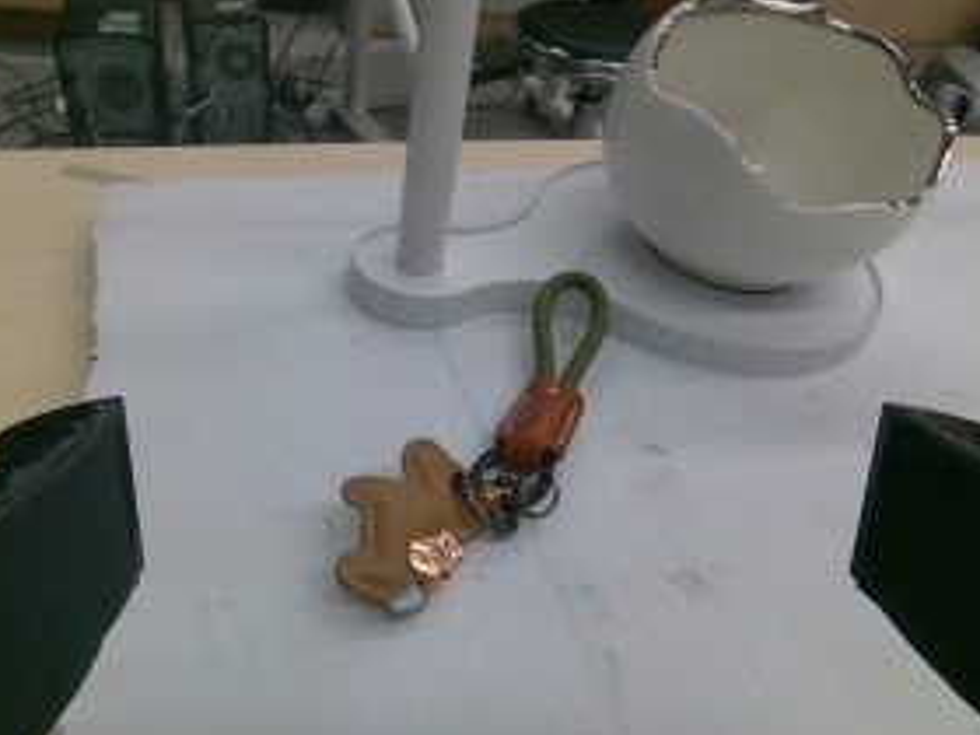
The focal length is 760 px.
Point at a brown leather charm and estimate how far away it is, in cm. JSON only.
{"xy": [418, 519], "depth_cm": 22.1}
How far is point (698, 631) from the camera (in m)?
0.217
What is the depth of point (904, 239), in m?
0.425
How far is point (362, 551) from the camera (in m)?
0.211
